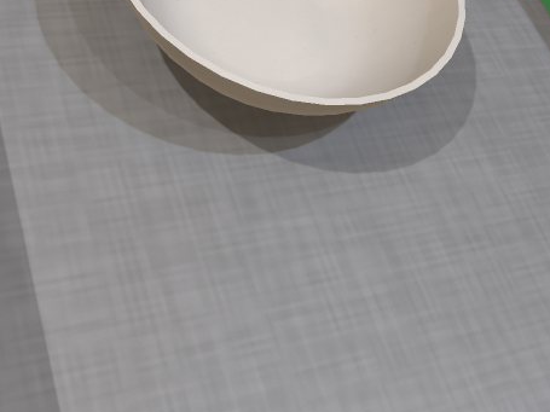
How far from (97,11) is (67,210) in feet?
0.33

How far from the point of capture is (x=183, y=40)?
318mm

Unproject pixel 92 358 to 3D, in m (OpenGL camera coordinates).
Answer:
(-0.060, -0.050, -0.246)

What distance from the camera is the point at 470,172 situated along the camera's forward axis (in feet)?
1.10

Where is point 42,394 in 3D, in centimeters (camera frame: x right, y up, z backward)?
(-7.4, -6.0, -23.6)

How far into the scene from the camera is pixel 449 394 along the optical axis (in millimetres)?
276

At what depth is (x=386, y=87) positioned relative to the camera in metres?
0.31

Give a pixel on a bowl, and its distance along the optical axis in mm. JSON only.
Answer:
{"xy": [296, 12], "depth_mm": 349}

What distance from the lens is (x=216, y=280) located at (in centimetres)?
27.3

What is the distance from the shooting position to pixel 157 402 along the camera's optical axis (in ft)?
0.80

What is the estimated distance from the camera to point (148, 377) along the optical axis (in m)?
0.25

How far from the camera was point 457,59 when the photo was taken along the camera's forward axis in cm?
36.9
